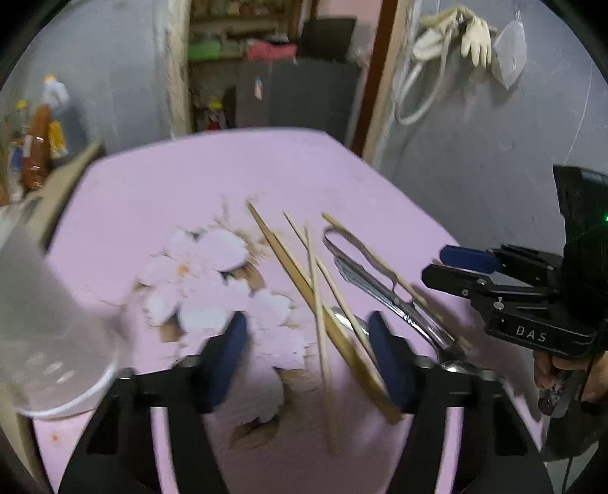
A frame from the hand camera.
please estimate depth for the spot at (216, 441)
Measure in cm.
Approx. 9.6 centimetres

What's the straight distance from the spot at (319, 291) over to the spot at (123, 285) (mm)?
Approx. 166 millimetres

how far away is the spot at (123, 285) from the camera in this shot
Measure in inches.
Approx. 6.0 inches

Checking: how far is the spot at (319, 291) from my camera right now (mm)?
Approx. 177 millimetres

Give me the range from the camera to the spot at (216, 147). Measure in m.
Approx. 0.314 metres

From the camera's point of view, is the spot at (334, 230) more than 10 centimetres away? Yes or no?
Yes

